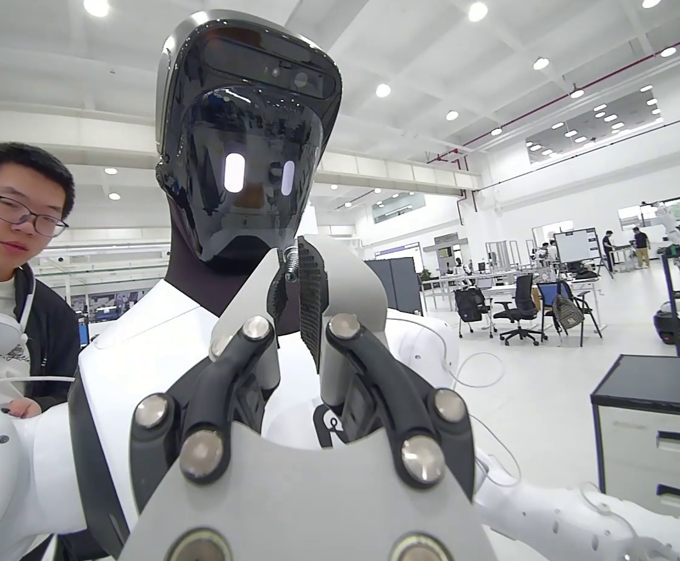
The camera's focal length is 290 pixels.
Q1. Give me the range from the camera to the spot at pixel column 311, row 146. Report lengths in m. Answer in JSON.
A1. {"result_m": 0.26}

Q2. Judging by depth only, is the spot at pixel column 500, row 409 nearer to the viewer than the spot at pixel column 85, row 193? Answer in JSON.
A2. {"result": true}

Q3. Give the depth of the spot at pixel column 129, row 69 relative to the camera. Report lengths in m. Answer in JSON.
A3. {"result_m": 2.81}

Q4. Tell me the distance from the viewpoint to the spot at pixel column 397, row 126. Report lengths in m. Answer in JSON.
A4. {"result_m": 5.34}

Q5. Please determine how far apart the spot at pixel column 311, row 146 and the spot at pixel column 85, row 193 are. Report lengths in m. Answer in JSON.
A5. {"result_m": 6.28}

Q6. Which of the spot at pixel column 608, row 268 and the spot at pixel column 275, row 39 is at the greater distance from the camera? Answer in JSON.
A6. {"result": "spot at pixel column 608, row 268"}

